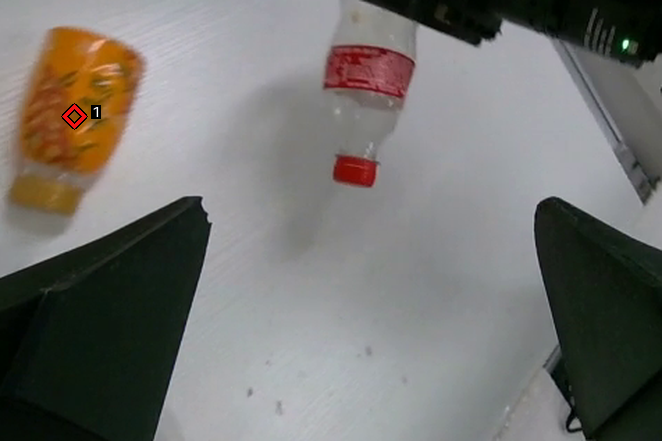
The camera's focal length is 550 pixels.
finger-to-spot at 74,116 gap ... 266 millimeters
